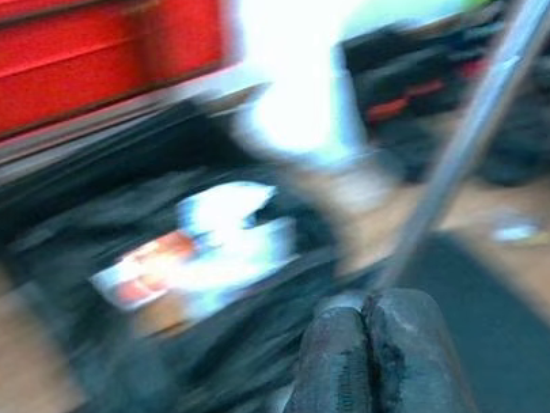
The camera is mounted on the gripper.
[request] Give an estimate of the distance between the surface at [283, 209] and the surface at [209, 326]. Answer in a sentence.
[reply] Between the surface at [283, 209] and the surface at [209, 326], the distance is 25.3 cm.
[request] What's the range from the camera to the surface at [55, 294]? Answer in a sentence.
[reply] The depth of the surface at [55, 294] is 82.2 cm.
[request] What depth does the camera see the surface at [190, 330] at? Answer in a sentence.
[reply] The camera depth at the surface at [190, 330] is 86.8 cm.
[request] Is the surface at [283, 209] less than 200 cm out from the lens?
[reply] yes
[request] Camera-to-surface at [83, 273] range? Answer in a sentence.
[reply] The image puts the surface at [83, 273] at a depth of 89.7 cm.
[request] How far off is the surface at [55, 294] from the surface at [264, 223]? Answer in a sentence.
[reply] The surface at [264, 223] and the surface at [55, 294] are 34.2 cm apart.
